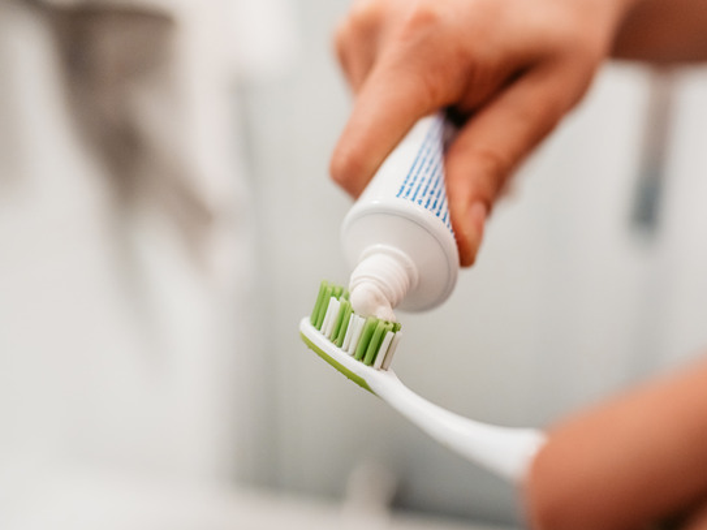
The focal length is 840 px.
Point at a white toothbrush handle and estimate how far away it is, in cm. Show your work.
Position in the image: (464, 430)
Endpoints: (366, 379), (529, 462)
Apparent span = sqrt((529 - 366)**2 + (462 - 379)**2) = 183 px
Actual span ~ 5.1 cm
Distance = focal length * actual span / apparent span = 840 * 5.1 / 183 = 23.4 cm
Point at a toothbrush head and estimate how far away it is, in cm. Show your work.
Position in the image: (349, 336)
Endpoints: (315, 306), (388, 369)
Apparent span = sqrt((388 - 315)**2 + (369 - 306)**2) = 96 px
Actual span ~ 2.8 cm
Distance = focal length * actual span / apparent span = 840 * 2.8 / 96 = 24.5 cm
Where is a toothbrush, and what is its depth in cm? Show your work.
Position in the image: (375, 375)
Endpoints: (313, 313), (524, 474)
Apparent span = sqrt((524 - 313)**2 + (474 - 313)**2) = 265 px
Actual span ~ 7.6 cm
Distance = focal length * actual span / apparent span = 840 * 7.6 / 265 = 24.1 cm
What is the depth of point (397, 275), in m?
0.24
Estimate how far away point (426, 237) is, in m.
0.25
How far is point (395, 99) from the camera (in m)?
0.27
